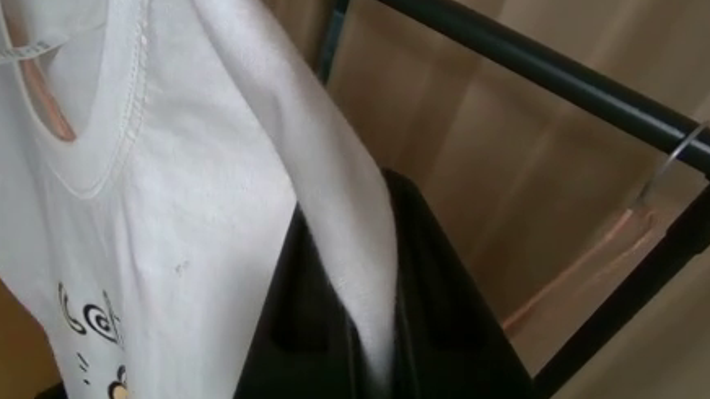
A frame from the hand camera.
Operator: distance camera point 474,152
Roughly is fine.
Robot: about 62cm
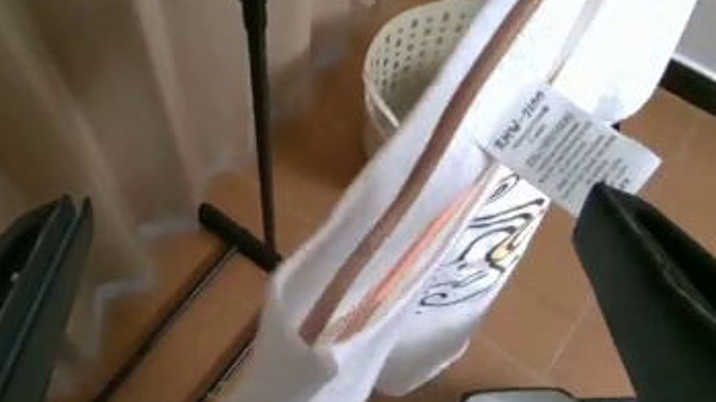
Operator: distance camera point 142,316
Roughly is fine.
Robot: about 132cm
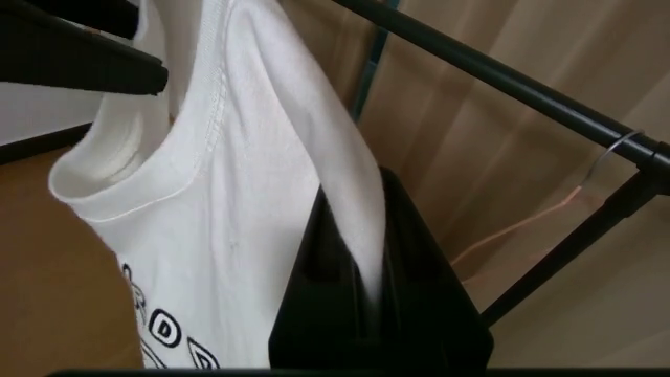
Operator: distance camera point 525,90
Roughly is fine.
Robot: about 30cm
